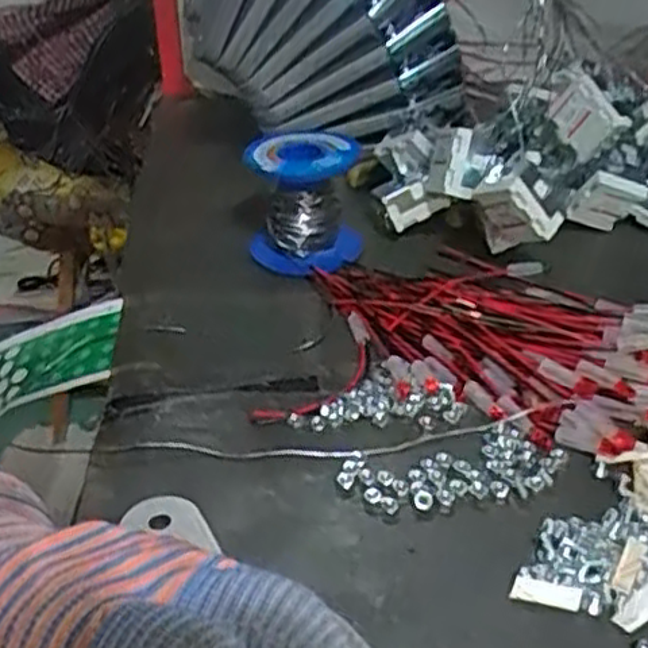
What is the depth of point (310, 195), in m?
0.45
